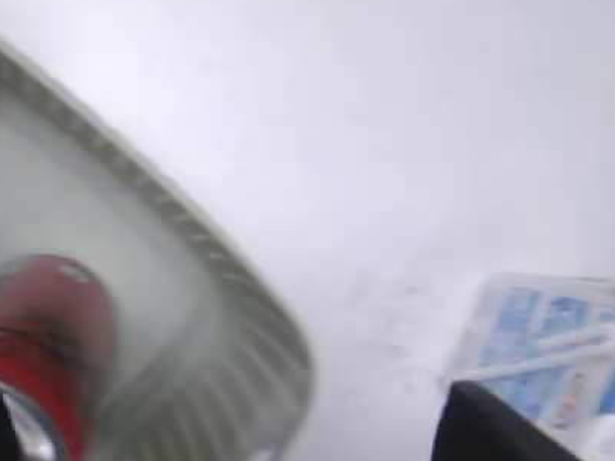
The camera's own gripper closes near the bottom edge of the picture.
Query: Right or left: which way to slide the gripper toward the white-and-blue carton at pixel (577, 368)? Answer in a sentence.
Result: In the photo, the white-and-blue carton at pixel (577, 368) is found to the right of the gripper.
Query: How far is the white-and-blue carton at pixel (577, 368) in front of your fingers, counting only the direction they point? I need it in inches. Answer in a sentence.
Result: The white-and-blue carton at pixel (577, 368) lies ahead of the gripper tips, along the gripper axis, by 4.5 inches.
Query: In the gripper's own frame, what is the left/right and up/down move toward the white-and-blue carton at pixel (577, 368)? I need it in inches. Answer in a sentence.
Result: Aligning the claw with the white-and-blue carton at pixel (577, 368) in the gripper's frame takes 4.6 inches to the right and 2.1 inches down.
